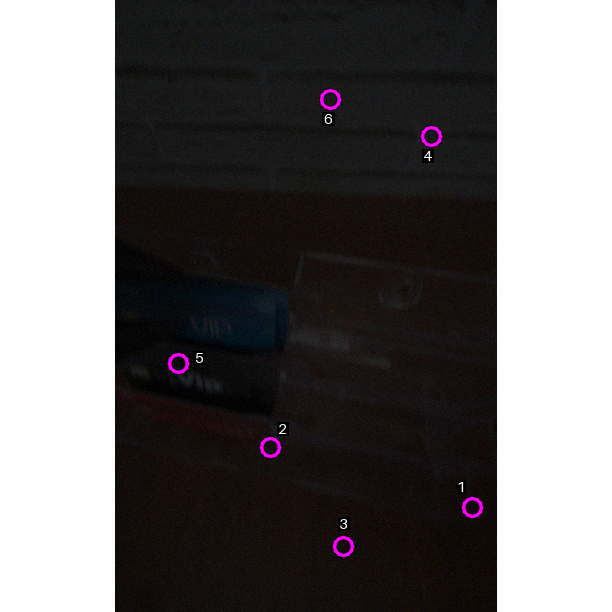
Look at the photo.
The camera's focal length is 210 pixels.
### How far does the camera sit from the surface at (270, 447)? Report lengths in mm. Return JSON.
{"estimate_mm": 148}

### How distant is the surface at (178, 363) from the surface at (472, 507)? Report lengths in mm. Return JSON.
{"estimate_mm": 185}

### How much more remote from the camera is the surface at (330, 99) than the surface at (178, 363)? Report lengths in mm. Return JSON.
{"estimate_mm": 126}

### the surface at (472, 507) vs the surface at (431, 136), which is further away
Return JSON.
{"estimate": "surface at (431, 136)"}

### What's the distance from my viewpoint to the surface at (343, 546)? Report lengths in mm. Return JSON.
{"estimate_mm": 124}

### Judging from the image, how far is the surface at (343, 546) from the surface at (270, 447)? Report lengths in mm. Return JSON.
{"estimate_mm": 64}

